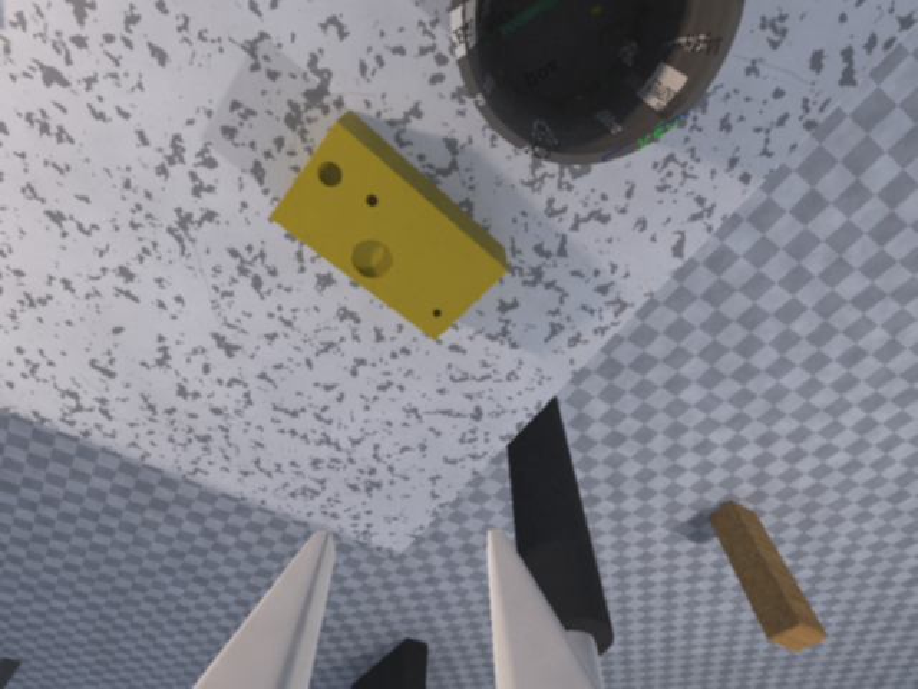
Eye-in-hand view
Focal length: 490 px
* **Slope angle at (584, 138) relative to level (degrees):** 82 degrees
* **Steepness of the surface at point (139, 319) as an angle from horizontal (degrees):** 0 degrees
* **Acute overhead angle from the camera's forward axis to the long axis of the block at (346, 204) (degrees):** 49 degrees
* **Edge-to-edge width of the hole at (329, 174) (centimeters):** 1 cm
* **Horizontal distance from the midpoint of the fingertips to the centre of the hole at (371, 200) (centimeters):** 4 cm
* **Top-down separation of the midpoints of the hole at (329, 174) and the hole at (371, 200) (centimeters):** 2 cm
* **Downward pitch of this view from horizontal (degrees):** 57 degrees
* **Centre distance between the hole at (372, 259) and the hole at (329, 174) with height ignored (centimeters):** 5 cm
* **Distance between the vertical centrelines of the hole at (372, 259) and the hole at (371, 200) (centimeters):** 3 cm
